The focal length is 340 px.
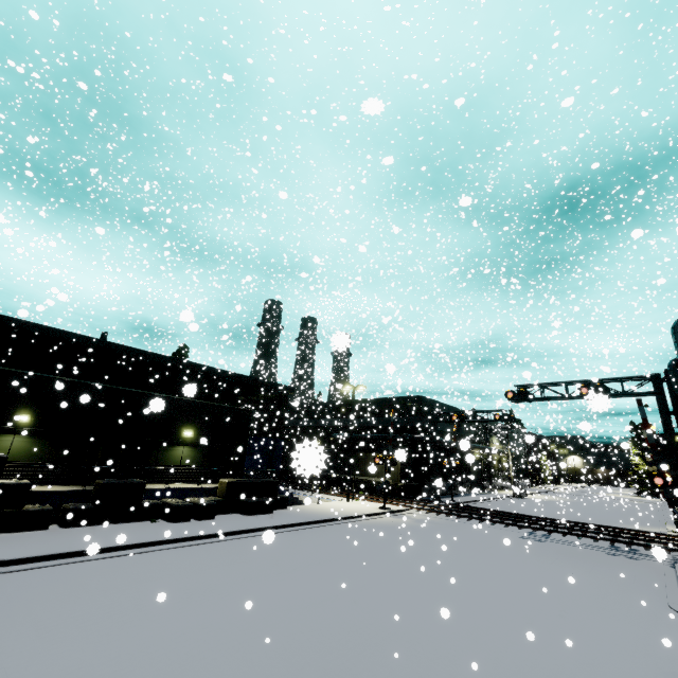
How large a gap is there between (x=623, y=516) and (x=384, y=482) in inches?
1066

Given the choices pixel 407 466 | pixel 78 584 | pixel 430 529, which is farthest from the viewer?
pixel 407 466

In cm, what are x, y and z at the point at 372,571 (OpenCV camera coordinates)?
(122, 848, 1237)

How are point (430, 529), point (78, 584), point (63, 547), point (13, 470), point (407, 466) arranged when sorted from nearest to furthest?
1. point (78, 584)
2. point (63, 547)
3. point (13, 470)
4. point (430, 529)
5. point (407, 466)

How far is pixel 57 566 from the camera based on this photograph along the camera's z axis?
35.5ft

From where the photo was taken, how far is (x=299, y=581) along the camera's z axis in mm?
10961

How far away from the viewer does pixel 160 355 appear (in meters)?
28.0

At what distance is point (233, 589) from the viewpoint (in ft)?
32.7

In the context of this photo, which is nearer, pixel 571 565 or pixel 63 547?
pixel 63 547

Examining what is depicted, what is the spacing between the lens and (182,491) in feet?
62.5

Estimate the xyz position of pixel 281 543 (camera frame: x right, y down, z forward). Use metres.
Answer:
(-2.60, 9.22, 15.24)

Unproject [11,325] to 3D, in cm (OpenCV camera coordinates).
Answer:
(-2076, -84, 2147)

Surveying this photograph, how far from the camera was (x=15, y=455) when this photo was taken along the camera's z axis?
51.1 feet

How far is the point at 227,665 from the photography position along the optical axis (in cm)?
644

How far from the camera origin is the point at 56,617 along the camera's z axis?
7770 millimetres

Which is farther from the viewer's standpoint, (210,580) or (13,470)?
(13,470)

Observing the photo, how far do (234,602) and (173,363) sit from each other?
23.1 meters

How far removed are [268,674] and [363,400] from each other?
127 ft

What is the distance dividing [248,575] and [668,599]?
46.3 ft

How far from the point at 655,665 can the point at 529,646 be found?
2569mm

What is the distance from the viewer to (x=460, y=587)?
37.3 feet

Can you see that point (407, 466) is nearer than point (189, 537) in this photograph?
No

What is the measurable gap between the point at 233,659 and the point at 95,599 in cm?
475
